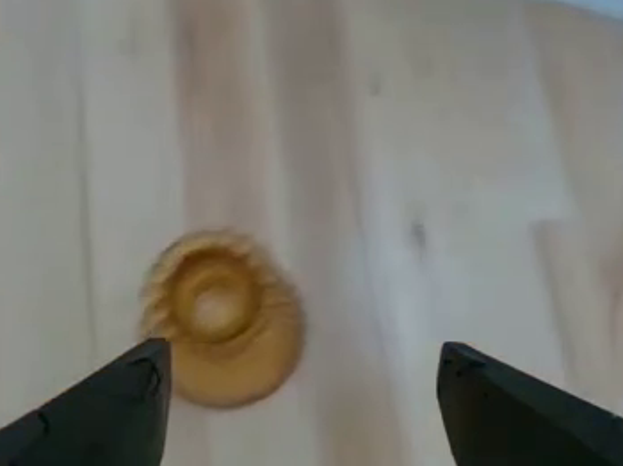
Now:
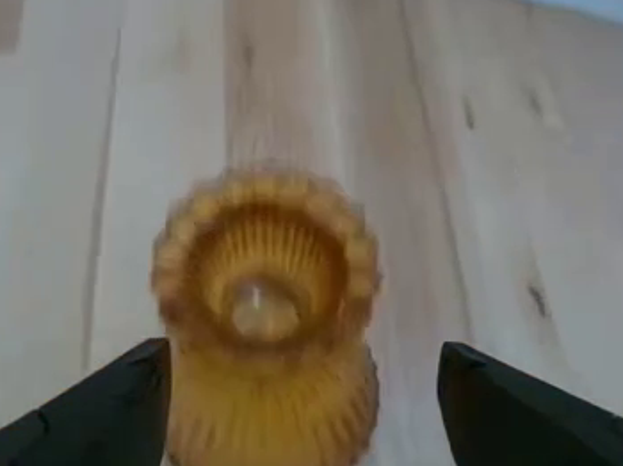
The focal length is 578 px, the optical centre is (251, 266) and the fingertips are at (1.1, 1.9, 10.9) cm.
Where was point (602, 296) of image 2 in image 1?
[465, 229]
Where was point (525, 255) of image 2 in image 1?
[411, 200]
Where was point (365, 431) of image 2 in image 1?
[298, 348]
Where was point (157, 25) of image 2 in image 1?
[110, 13]
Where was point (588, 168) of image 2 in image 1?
[462, 124]
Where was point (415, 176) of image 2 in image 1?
[329, 141]
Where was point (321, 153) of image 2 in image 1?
[256, 124]
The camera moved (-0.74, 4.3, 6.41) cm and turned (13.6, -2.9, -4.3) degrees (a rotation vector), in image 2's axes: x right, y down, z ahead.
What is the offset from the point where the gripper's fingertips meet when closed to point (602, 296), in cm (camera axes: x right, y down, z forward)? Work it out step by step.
In image 1: (465, 229)
Lens distortion: small
With the camera's turn undone = (465, 229) rotated by (-13.6, 2.9, 4.3) degrees = (500, 386)
Shift in x = 500 - 602 = -102 px
Pixels from centre = 500 - 251 = 249 px
Depth = (focal length × move right - pixels from centre × move ahead) / shift = (578 × (-0.74) - 249 × 6.41) / (-102) = (-427.72 - 1596.09) / (-102) = -2023.81 / (-102) = 19.8 cm
Right of the camera = (x - centre x) × depth / focal length = (602 - 251) × 19.8 / 578 = 12.0 cm
Down from the camera = (y - centre y) × depth / focal length = (296 - 266) × 19.8 / 578 = 1.0 cm
Offset = (right, down, depth) - fingertips = (12.0, 1.0, 19.8) - (1.1, 1.9, 10.9) = (10.9, -0.9, 8.9) cm
If I closed now, would that point be between the fingertips? no
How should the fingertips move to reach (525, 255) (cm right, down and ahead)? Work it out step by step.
In image 1: (411, 200)
Lens distortion: small
With the camera's turn undone = (411, 200) rotated by (-13.6, 2.9, 4.3) degrees = (443, 351)
Shift in y = 351 - 255 = 96 px
Pixels from centre = 351 - 266 = 85 px
Depth = (focal length × move down - pixels from centre × move ahead) / shift = (578 × 4.3 - 85 × 6.41) / 96 = (2485.4 - 544.85) / 96 = 1940.55 / 96 = 20.2 cm
Right of the camera = (x - centre x) × depth / focal length = (525 - 251) × 20.2 / 578 = 9.6 cm
Down from the camera = (y - centre y) × depth / focal length = (255 - 266) × 20.2 / 578 = -0.4 cm
Offset = (right, down, depth) - fingertips = (9.6, -0.4, 20.2) - (1.1, 1.9, 10.9) = (8.5, -2.3, 9.3) cm
If I closed now, would that point be between the fingertips? no
